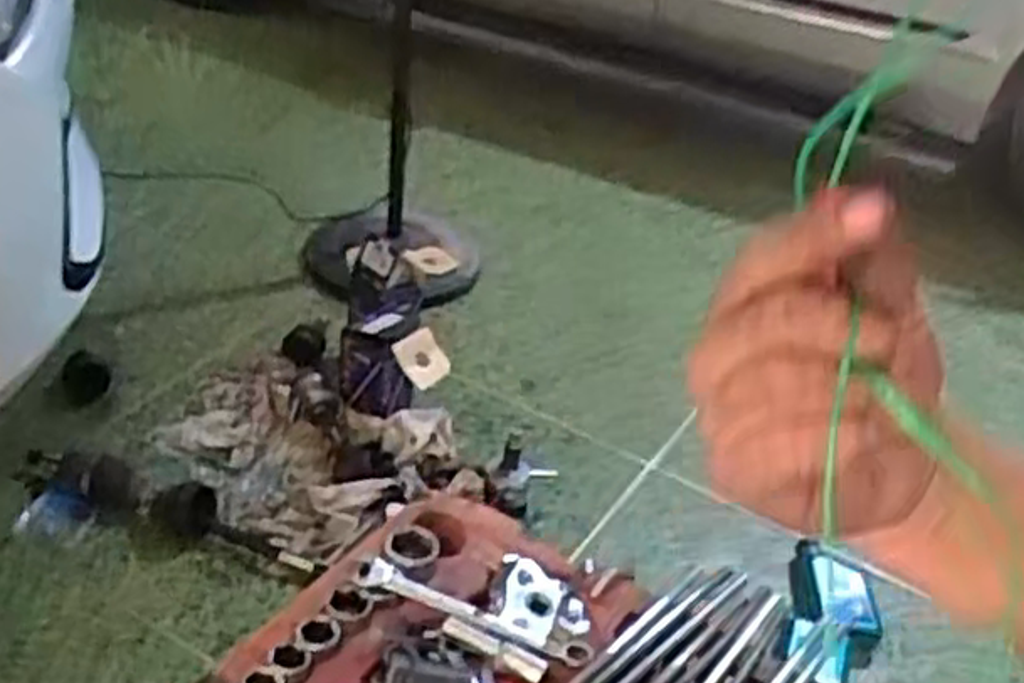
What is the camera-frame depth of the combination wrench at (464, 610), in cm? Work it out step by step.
Opposite edges: (363, 564), (591, 653)
True size parallel to the image plane ~ 17.2 cm
Size in pixels = sqrt((591 - 363)**2 + (653 - 564)**2) = 245 px
Focal length ~ 1150 px
Distance = focal length * true size / size in pixels = 1150 * 17.2 / 245 = 80.7 cm
